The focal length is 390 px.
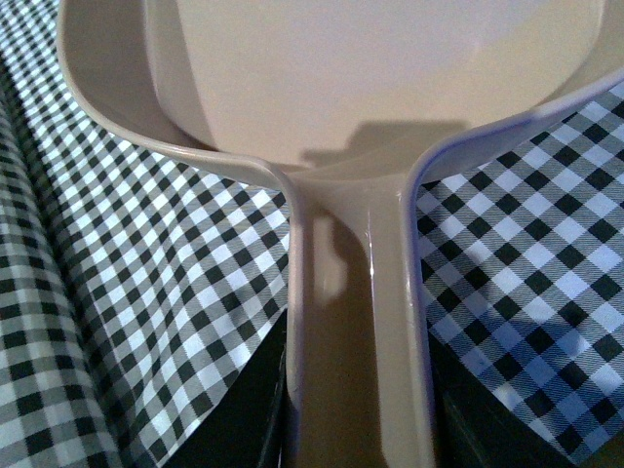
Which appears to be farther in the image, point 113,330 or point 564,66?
point 113,330

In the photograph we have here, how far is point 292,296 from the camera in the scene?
8.4 centimetres

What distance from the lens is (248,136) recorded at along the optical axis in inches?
6.93

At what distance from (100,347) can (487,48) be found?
0.284 metres

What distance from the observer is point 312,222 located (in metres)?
0.099

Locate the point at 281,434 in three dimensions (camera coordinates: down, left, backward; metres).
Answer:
(0.037, 0.006, -0.074)

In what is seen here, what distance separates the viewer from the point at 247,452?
0.061 metres

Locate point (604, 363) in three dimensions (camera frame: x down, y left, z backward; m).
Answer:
(0.058, -0.137, -0.180)

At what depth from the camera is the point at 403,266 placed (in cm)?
8.5

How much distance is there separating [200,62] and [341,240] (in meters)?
0.140

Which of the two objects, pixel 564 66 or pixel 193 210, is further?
pixel 193 210

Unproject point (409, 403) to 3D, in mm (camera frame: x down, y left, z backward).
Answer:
(32, -19, -75)

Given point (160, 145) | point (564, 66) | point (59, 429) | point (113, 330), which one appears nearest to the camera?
point (160, 145)

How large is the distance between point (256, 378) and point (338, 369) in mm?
21

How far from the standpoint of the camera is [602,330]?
183 mm

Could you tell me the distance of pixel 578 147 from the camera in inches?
8.44

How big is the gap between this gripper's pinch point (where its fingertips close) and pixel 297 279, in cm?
2.4

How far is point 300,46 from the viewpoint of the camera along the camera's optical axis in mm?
180

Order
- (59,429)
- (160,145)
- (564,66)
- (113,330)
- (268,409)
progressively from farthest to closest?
(113,330)
(59,429)
(564,66)
(160,145)
(268,409)

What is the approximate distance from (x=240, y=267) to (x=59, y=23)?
15.0 centimetres

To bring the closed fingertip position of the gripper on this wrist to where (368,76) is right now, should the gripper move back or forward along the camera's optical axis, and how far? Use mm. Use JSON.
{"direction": "forward", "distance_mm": 69}

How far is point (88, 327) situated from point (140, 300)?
0.042m

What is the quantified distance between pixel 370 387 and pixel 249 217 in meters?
0.190

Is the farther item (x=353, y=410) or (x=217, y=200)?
(x=217, y=200)

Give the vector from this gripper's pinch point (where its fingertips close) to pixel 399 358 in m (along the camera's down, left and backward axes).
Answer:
(0.003, -0.009, 0.022)

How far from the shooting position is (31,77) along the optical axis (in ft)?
1.415

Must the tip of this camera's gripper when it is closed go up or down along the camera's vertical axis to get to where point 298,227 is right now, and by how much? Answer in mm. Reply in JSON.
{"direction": "up", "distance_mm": 24}
